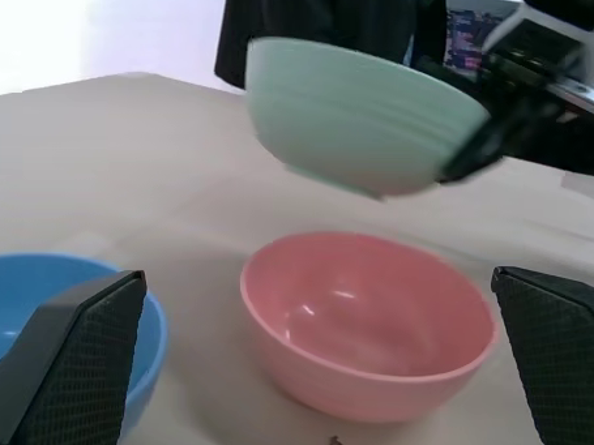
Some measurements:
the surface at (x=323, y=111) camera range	24 centimeters
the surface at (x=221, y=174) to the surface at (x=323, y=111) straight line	31 centimeters
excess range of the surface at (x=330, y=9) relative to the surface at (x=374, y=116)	63 centimeters
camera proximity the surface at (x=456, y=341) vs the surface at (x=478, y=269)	The surface at (x=456, y=341)
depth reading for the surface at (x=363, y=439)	25 centimeters
